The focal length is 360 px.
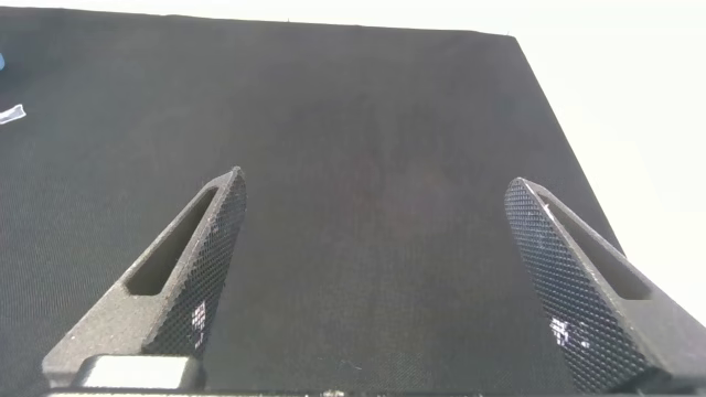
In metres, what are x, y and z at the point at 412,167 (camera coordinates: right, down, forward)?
(0.068, -0.039, 0.397)

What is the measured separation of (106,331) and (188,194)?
0.320 metres

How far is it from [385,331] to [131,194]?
28.8cm

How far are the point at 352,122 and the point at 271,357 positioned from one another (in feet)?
0.934

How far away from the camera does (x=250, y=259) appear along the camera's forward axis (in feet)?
1.051

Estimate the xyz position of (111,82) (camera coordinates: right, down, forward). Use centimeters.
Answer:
(-33.2, -16.8, 49.4)

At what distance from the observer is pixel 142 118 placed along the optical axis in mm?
447

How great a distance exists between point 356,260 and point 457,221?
4.30 inches

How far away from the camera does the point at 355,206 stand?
36.1 centimetres

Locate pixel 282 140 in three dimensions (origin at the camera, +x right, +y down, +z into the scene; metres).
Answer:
(-0.079, -0.073, 0.422)

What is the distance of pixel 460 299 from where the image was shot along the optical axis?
0.301m

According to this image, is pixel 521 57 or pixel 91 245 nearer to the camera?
pixel 91 245

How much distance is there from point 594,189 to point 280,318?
34.8 centimetres

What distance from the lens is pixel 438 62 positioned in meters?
0.529

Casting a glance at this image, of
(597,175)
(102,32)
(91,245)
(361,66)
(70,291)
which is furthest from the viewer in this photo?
(102,32)

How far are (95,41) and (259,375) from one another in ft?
1.949

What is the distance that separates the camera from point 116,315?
7.5 centimetres

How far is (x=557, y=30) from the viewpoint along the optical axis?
0.592 meters

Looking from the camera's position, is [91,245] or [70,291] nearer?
[70,291]

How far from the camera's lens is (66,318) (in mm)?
279

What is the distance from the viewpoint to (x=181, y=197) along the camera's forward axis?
36.4cm

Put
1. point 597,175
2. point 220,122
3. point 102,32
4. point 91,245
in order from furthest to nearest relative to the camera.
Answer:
point 102,32 → point 220,122 → point 597,175 → point 91,245

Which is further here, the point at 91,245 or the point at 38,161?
the point at 38,161
